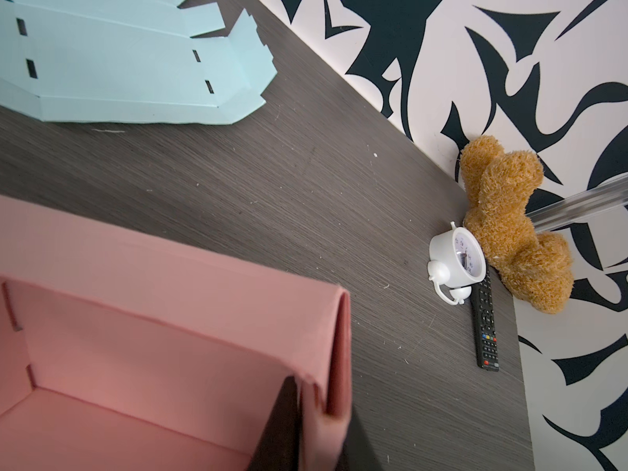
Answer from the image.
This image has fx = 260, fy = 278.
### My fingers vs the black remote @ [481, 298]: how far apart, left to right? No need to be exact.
26 cm right.

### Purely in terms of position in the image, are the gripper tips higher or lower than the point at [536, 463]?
In the image, the gripper tips appear higher than the point at [536, 463].

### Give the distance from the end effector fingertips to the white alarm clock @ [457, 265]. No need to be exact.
It's 36 cm.

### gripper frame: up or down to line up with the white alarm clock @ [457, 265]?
It's down.

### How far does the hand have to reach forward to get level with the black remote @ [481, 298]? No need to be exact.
Roughly 28 cm ahead of the tips.

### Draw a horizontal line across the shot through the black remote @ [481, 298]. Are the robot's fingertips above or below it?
In the shot, the robot's fingertips are below the black remote @ [481, 298].

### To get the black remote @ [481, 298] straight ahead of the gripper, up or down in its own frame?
Go down.

